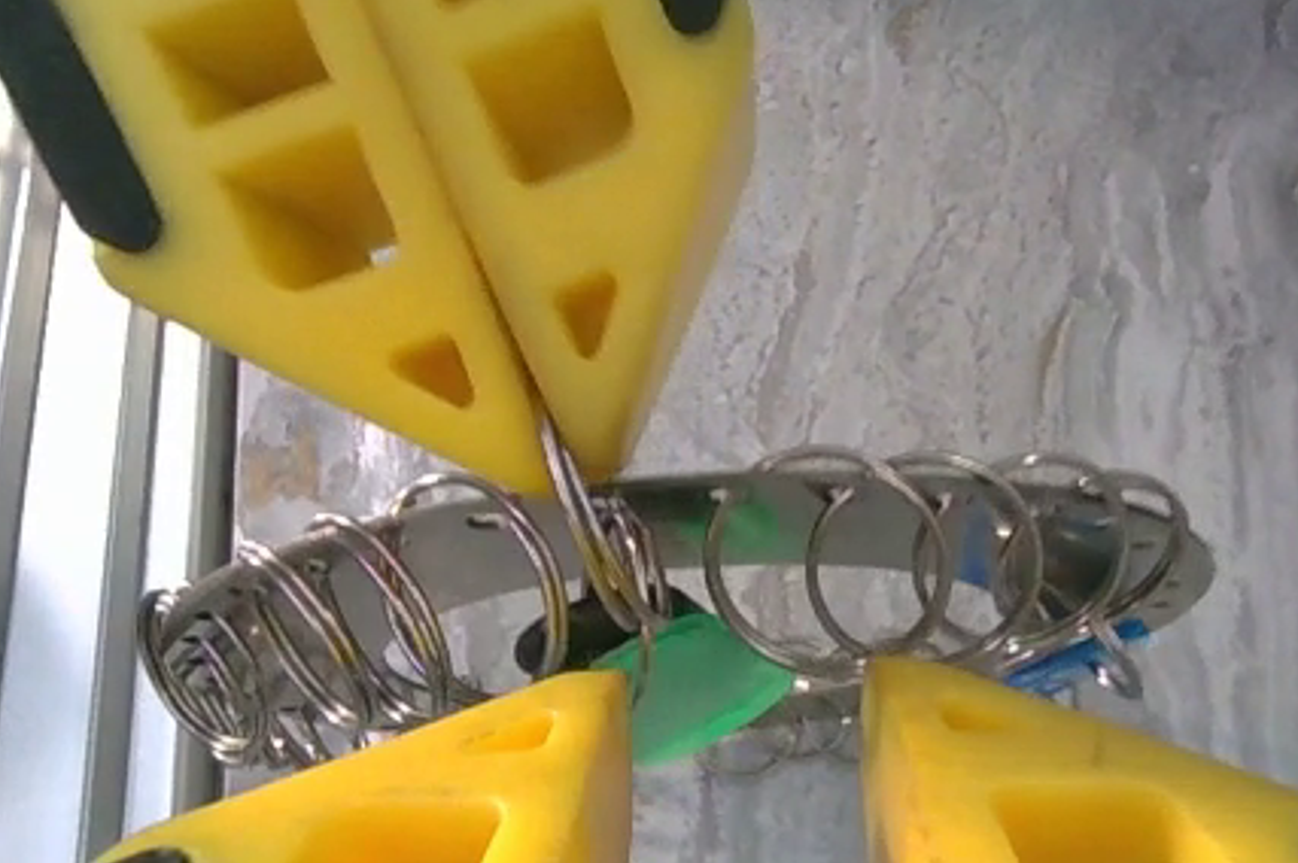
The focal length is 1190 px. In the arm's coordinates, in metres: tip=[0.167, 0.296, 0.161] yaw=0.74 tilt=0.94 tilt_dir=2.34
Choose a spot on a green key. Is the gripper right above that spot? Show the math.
Green key: pixel (703, 694)
Spot straight below the gripper: (783, 838)
Error right in the image ≈ -0.006 m
Error up in the image ≈ 0.007 m
Image right, in the arm's axes = (cos(yaw), sin(yaw)) = (cos(0.74), sin(0.74)) = (0.738, 0.674)
Image up, in the arm's axes = (-sin(yaw), cos(yaw)) = (-0.674, 0.738)
Move = error right × image right + error up × image up = -0.006 × (0.738, 0.674) + 0.007 × (-0.674, 0.738) = (-0.009, 0.001) m
Goal = tip + move = (0.167, 0.296) + (-0.009, 0.001) = (0.158, 0.297) m
Length of the move = √((-0.009)² + 0.001²) = 0.009 m
Lined up (within 0.02 m)? 0.009 < 0.02, so yes
